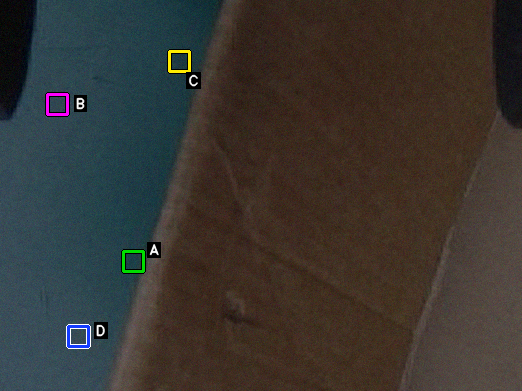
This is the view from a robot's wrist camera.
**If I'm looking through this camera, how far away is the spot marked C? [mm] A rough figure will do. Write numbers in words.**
two hundred sixty-four millimetres

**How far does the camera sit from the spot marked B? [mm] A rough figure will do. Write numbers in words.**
two hundred sixty millimetres

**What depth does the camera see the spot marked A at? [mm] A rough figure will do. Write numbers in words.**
two hundred fifty-four millimetres

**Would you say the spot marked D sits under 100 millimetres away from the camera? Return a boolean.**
false

